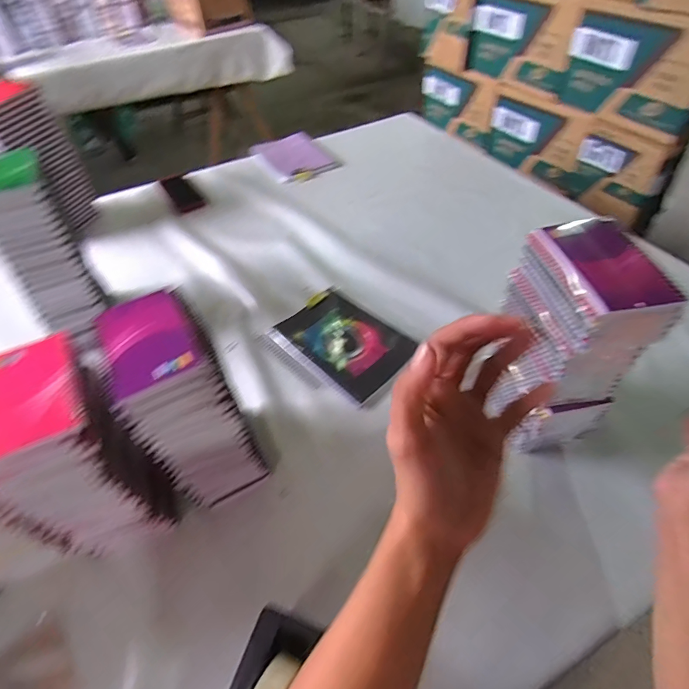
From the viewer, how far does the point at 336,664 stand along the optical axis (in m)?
0.241

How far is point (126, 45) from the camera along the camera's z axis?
1.872 metres

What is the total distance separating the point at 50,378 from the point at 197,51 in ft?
6.777

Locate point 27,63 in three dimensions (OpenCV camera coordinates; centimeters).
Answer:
(-128.9, -114.4, 180.6)

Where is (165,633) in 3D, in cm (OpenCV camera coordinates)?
(-18.7, 30.1, 46.3)

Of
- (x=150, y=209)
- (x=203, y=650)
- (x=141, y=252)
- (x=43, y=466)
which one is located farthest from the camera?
(x=150, y=209)

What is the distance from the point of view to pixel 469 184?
110.3cm

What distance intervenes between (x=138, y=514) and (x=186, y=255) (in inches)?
21.73

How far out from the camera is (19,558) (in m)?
0.482

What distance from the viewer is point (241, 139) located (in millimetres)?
2171

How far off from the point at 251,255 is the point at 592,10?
1.227m

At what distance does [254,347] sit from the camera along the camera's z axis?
0.728 m

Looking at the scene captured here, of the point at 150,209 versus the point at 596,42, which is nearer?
the point at 150,209

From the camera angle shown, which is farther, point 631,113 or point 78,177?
point 631,113

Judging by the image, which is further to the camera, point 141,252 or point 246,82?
point 246,82

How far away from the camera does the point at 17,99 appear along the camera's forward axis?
0.784 meters

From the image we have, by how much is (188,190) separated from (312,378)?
2.113ft

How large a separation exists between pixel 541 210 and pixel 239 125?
67.23 inches

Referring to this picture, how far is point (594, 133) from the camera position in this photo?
54.19 inches

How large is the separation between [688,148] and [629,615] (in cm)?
129.9

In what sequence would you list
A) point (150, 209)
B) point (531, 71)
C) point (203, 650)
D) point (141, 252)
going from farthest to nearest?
point (531, 71) → point (150, 209) → point (141, 252) → point (203, 650)

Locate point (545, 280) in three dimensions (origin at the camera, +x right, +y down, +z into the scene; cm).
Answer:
(20.1, -6.4, 44.3)

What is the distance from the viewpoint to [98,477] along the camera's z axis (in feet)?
1.369
